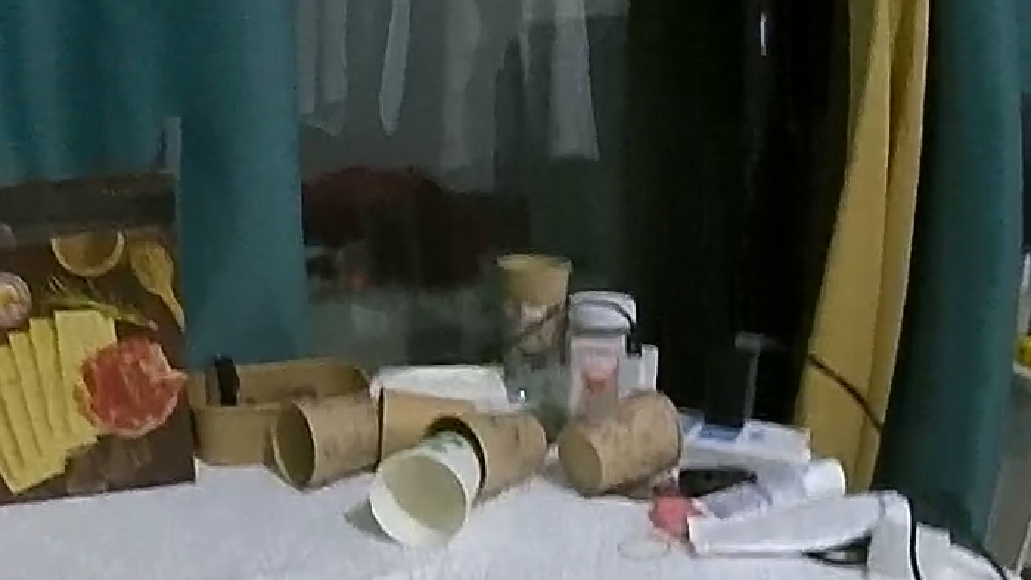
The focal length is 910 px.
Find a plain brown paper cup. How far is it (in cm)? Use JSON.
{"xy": [317, 436], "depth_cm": 71.7}
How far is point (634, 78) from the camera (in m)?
1.425
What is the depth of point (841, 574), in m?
0.561
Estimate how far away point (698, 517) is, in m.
0.640
